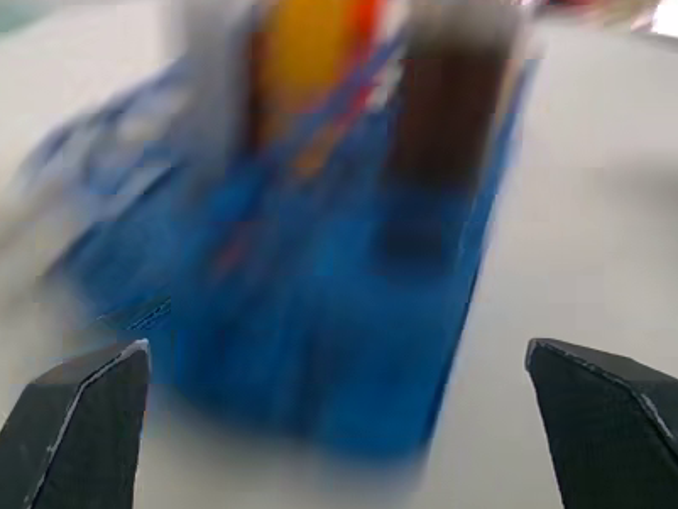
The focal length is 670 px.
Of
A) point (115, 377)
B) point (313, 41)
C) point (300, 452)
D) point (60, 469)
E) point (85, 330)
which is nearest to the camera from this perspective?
point (60, 469)

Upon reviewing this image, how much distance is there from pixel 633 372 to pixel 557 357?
0.02 meters

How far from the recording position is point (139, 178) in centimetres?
18.9

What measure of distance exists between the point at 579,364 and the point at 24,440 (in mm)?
69

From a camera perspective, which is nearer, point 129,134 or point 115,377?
point 115,377

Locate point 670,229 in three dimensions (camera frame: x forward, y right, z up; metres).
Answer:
(0.286, 0.135, 0.010)

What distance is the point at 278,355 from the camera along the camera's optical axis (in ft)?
0.54

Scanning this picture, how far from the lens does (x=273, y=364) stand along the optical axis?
0.540ft

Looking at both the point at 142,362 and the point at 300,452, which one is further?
the point at 300,452

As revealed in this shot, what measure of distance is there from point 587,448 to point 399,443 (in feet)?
0.26

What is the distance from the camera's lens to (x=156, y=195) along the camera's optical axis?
18.8 centimetres

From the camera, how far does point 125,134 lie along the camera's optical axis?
209 millimetres

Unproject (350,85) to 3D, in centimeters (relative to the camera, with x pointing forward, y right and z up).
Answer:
(26.8, 0.4, 6.6)

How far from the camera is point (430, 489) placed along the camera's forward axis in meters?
0.15

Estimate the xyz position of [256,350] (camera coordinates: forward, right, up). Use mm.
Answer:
(165, -21, -24)

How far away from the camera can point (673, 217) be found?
29.6cm

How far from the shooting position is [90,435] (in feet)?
0.24

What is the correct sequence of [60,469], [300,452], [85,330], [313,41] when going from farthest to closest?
1. [313,41]
2. [85,330]
3. [300,452]
4. [60,469]

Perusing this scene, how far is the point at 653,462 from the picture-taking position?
0.235 ft

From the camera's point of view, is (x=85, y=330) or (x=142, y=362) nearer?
(x=142, y=362)

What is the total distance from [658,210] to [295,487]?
0.727 ft

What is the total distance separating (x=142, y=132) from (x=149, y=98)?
3.0 cm
